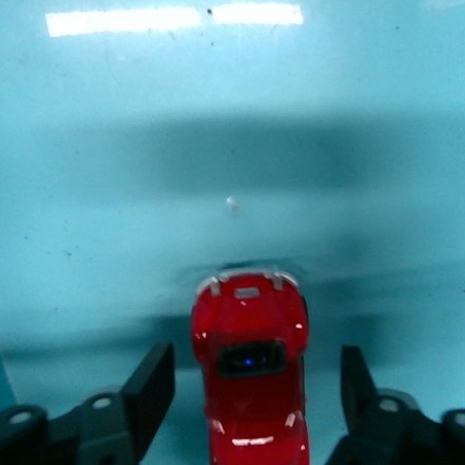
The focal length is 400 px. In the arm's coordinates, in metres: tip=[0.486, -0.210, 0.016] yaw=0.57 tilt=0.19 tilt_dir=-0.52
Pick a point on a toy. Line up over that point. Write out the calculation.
Toy: pixel (249, 316)
Spot straight below the gripper: (259, 364)
Offset right in the image ≈ -0.003 m
Offset up in the image ≈ 0.033 m
Image right, in the arm's axes = (cos(yaw), sin(yaw)) = (cos(0.57), sin(0.57)) = (0.842, 0.540)
Image up, in the arm's axes = (-sin(yaw), cos(yaw)) = (-0.540, 0.842)
Move = offset right × image right + offset up × image up = -0.003 × (0.842, 0.540) + 0.033 × (-0.540, 0.842) = (-0.020, 0.026) m
Goal = tip + move = (0.486, -0.210) + (-0.020, 0.026) = (0.466, -0.184) m
Distance to move = √((-0.020)² + 0.026²) = 0.033 m
Lined up before moving (within 0.02 m)? 0.033 ≥ 0.02, so no
